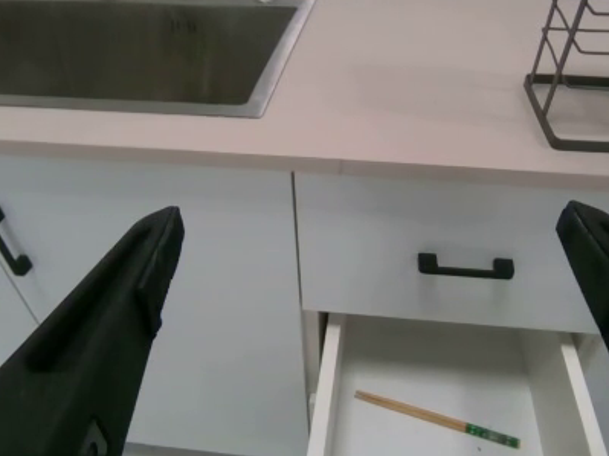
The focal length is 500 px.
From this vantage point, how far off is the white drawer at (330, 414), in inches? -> Around 22.0 inches
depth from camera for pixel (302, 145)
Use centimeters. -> Around 47.2 centimeters
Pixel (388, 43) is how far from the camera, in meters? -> Around 0.686 meters
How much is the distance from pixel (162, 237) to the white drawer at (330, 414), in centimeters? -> Around 49.2 centimeters
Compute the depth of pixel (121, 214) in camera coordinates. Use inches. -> Around 21.8 inches
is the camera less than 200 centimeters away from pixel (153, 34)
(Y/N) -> Y
